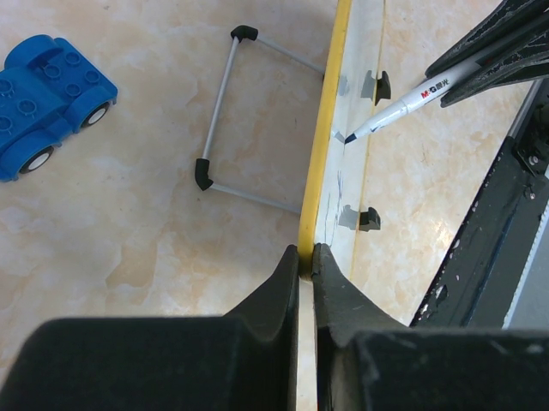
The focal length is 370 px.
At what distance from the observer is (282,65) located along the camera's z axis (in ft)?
1.171

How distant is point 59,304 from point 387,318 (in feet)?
0.805

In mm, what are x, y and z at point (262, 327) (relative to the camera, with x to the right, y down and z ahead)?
(-2, 24, 72)

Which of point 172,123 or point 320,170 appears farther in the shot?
point 172,123

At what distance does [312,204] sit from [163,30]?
253 millimetres

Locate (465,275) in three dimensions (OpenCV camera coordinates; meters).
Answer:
(0.227, 0.083, 0.421)

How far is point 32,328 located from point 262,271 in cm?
16.1

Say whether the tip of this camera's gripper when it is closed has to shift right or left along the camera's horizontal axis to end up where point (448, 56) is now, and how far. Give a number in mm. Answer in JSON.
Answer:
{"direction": "right", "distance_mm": 72}

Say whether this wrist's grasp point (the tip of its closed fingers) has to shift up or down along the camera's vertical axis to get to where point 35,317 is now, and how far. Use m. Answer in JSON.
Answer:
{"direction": "down", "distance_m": 0.052}

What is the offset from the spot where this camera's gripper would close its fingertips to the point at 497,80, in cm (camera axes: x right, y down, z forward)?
(9.6, -8.1, 2.4)

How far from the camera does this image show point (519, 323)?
44.4cm

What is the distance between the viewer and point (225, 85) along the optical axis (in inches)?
12.83

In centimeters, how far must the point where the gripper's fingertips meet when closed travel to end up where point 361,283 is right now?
23.1

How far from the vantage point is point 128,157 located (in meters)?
0.287

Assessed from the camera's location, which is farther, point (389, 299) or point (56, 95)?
point (389, 299)

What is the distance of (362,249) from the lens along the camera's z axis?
1.201 feet

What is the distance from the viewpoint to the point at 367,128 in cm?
19.0

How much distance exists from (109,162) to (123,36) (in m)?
0.103

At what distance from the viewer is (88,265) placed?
266 mm

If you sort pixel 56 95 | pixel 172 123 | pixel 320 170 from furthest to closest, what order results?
1. pixel 172 123
2. pixel 56 95
3. pixel 320 170

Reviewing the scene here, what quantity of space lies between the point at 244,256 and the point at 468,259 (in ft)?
0.932

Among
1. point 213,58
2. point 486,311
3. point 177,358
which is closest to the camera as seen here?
point 177,358

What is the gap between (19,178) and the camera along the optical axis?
0.257m

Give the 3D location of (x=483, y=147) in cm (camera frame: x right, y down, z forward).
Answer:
(28.3, -7.9, 47.7)

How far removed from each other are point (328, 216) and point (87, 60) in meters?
0.232

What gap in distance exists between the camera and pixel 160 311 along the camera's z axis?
280 millimetres

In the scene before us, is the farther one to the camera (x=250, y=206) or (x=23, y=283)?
(x=250, y=206)
